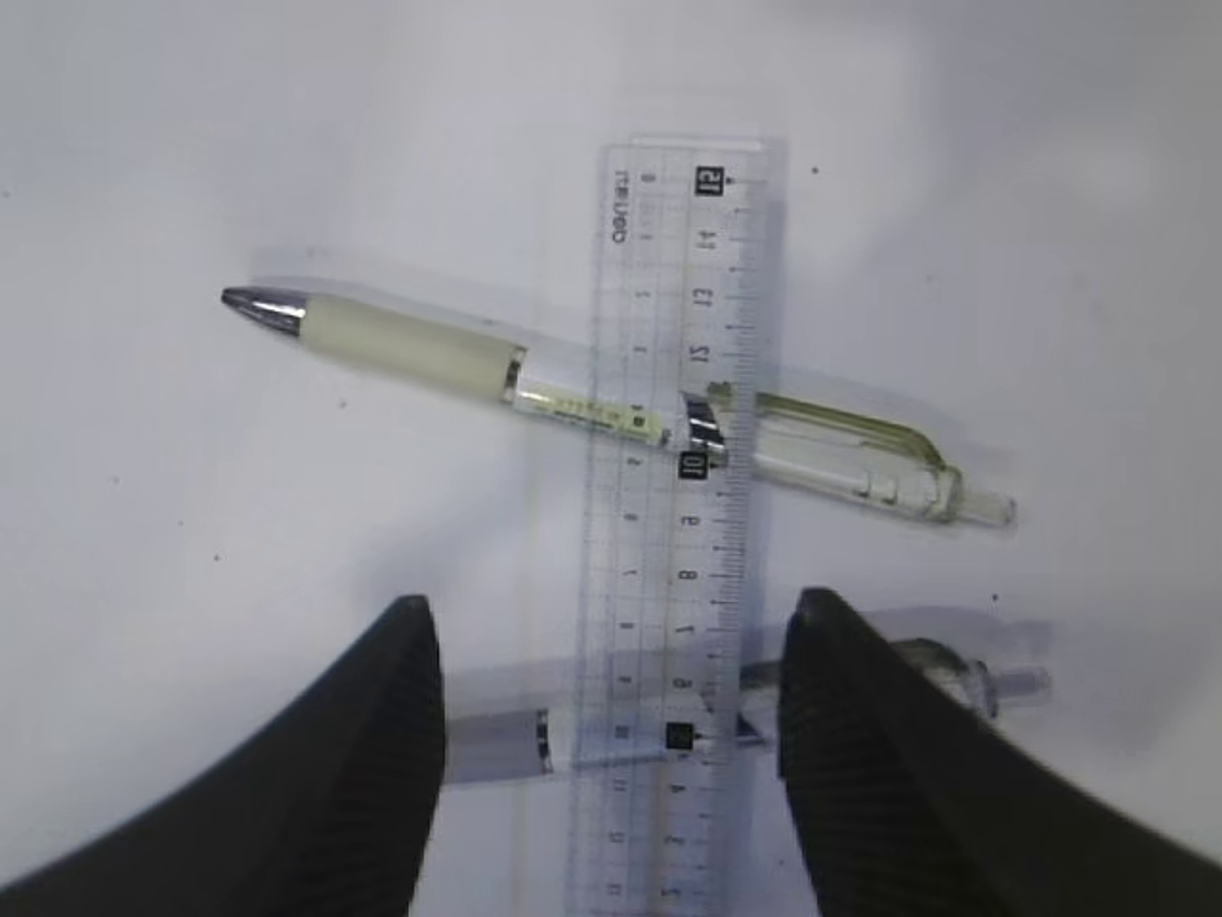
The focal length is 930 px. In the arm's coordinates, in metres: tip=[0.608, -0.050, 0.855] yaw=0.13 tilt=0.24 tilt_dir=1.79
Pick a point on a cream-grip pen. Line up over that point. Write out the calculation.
Cream-grip pen: at (812, 447)
Going straight down, the gripper lands at: (606, 508)
Gap right in the picture: about 0.038 m
Gap up in the picture: about 0.011 m
Picture right, in the arm's axes = (cos(yaw), sin(yaw)) = (cos(0.13), sin(0.13)) = (0.992, 0.130)
Picture up, in the arm's axes = (-sin(yaw), cos(yaw)) = (-0.130, 0.992)
Move = gap right * picture right + gap up * picture up = 0.038 * (0.992, 0.130) + 0.011 * (-0.130, 0.992) = (0.036, 0.016) m
Goal = tip + move = (0.608, -0.050) + (0.036, 0.016) = (0.644, -0.034) m
Length of the move = sqrt(0.036^2 + 0.016^2) = 0.039 m
Lined up before moving (within 0.02 m)? 0.039 >= 0.02, so no
